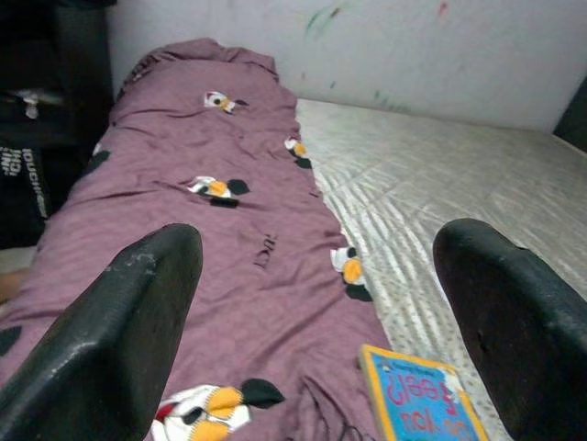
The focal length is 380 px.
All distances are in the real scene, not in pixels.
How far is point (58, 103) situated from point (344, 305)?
910 millimetres

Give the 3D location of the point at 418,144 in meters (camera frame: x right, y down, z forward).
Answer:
(0.402, -0.250, 1.212)

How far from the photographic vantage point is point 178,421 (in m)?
0.363

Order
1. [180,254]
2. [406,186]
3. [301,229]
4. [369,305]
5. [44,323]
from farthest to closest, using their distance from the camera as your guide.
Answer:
[406,186] → [301,229] → [369,305] → [44,323] → [180,254]

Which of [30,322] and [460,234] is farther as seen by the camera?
[30,322]

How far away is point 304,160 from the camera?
913mm

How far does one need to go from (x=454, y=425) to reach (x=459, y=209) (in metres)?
0.575

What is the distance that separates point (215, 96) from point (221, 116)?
109 millimetres

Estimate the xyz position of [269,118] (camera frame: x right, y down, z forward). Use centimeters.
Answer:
(-7.4, -29.0, 105.5)

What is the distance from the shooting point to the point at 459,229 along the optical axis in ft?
0.304

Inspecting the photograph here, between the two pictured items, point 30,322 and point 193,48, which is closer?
point 30,322

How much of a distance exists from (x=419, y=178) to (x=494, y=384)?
38.49 inches

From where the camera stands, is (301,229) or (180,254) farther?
(301,229)

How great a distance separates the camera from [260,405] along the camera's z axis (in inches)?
15.40

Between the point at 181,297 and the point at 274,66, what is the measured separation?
1.312 metres

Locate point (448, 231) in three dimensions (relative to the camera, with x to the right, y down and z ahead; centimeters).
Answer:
(4.0, 0.2, 9.6)

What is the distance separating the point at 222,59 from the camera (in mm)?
1205

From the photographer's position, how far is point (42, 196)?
0.982m

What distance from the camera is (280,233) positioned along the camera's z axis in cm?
65.3

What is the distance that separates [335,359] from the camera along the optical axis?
1.431ft

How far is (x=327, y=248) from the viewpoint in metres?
0.634

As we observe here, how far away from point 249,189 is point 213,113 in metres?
0.357

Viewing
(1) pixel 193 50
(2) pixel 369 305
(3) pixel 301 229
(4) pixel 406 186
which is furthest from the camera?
(1) pixel 193 50
